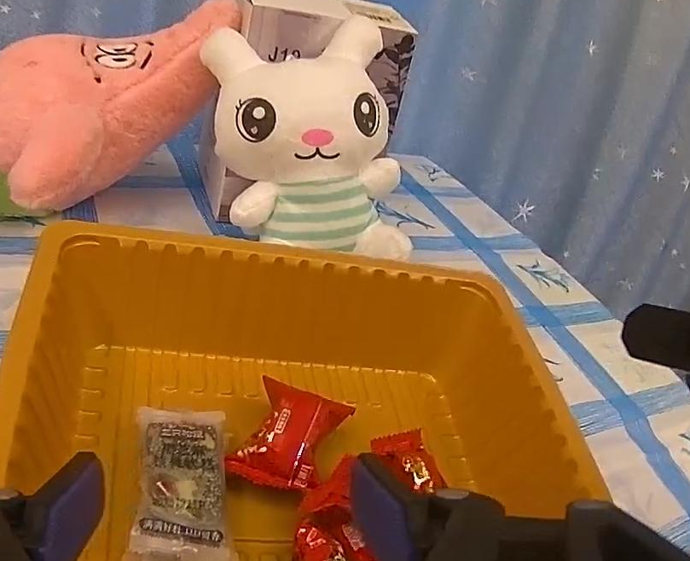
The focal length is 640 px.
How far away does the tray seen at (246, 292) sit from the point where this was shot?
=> 35.3 cm
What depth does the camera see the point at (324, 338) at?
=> 37.7 cm
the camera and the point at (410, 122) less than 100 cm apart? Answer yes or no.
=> yes
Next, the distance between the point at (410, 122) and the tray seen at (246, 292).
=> 49.2 cm
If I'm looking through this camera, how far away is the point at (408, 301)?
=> 38.1 cm
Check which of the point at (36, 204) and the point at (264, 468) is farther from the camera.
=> the point at (36, 204)
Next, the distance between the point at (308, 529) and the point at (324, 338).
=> 13.4 cm
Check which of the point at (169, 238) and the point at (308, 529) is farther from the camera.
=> the point at (169, 238)
